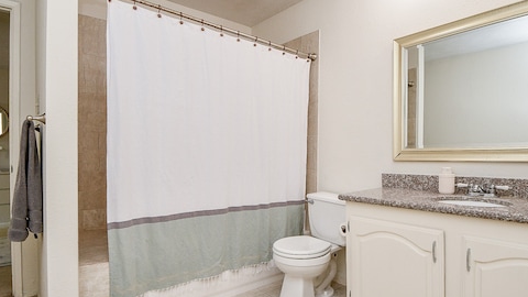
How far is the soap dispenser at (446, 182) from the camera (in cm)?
178.5
